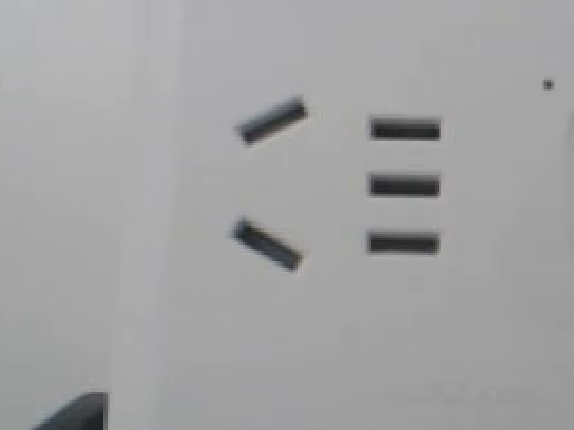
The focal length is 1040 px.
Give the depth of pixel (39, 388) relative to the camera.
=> 5.4 inches
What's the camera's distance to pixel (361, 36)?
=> 4.4 inches
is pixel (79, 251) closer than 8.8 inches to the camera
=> yes
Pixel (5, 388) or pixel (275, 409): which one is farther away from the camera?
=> pixel (5, 388)
